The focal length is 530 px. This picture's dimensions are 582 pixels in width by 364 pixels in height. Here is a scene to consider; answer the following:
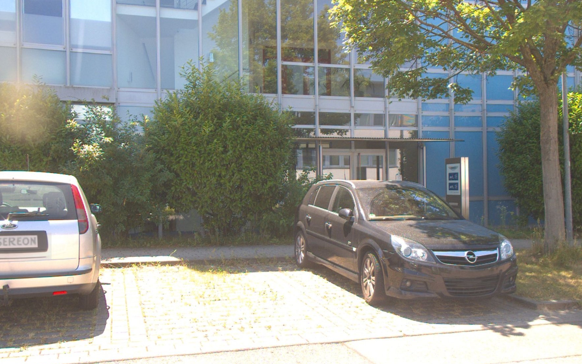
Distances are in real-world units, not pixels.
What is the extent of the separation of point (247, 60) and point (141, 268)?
9.92 meters

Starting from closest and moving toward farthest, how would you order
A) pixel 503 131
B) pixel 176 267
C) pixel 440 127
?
pixel 176 267 < pixel 503 131 < pixel 440 127

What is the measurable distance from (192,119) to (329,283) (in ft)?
17.3

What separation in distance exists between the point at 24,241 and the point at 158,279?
3137mm

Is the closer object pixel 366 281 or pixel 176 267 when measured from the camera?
pixel 366 281

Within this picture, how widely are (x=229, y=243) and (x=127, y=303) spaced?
17.0 feet

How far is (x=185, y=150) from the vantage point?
1134 cm

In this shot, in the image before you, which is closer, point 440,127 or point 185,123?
point 185,123

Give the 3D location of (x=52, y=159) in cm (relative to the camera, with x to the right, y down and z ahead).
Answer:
(-464, -43, 1036)

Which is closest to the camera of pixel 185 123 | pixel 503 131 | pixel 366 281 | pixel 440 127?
pixel 366 281

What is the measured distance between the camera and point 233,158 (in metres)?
11.5

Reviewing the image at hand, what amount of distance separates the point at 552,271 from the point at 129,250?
7.57 m

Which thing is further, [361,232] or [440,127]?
[440,127]

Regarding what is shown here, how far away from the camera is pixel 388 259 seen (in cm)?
612

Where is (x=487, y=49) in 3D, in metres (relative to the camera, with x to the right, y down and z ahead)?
(3.79, -2.43, 10.28)

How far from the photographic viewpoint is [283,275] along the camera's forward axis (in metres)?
8.65

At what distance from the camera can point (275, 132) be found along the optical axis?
12019 millimetres

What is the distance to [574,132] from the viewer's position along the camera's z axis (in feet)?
46.1

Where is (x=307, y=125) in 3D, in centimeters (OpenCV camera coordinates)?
(52, -167, 1661)

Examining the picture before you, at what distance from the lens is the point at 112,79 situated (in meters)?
14.9

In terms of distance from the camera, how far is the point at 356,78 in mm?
20343

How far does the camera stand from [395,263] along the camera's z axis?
6.14 m

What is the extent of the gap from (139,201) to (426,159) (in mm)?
10433
